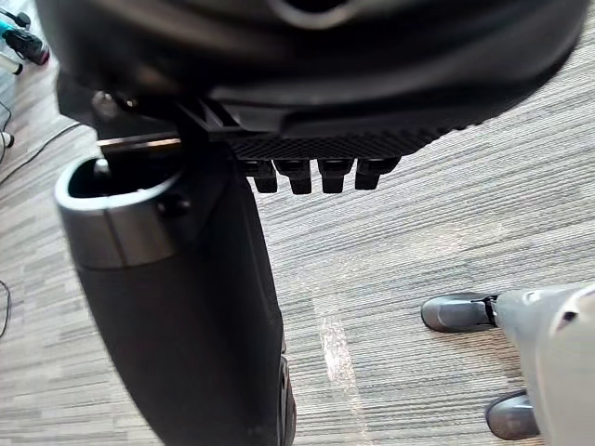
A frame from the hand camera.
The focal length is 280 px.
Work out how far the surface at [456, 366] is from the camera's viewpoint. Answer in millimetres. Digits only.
508

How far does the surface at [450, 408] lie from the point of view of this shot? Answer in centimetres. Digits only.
50.1

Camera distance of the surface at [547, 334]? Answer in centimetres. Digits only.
22.1

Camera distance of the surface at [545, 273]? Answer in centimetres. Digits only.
48.5

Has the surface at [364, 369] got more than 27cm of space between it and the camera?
yes

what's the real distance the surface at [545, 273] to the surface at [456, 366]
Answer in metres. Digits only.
0.224

